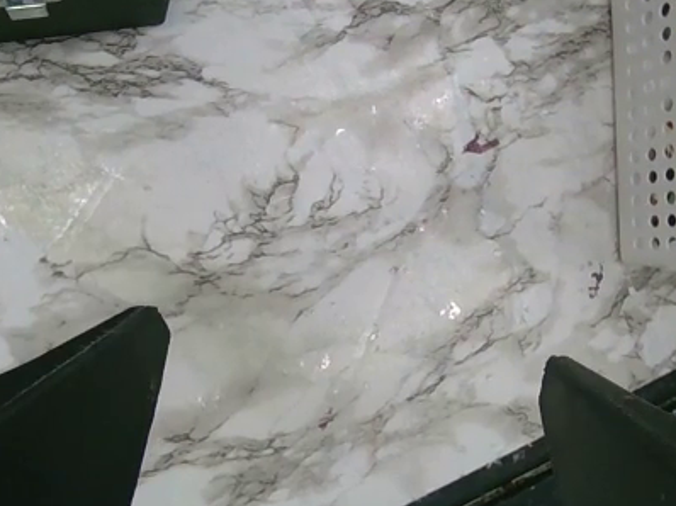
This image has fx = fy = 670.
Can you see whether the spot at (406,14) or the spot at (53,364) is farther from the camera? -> The spot at (406,14) is farther.
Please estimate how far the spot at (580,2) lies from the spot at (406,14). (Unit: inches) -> It's about 5.3 inches.
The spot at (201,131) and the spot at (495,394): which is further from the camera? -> The spot at (495,394), it's more distant.
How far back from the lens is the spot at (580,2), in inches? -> I'd estimate 18.2 inches.
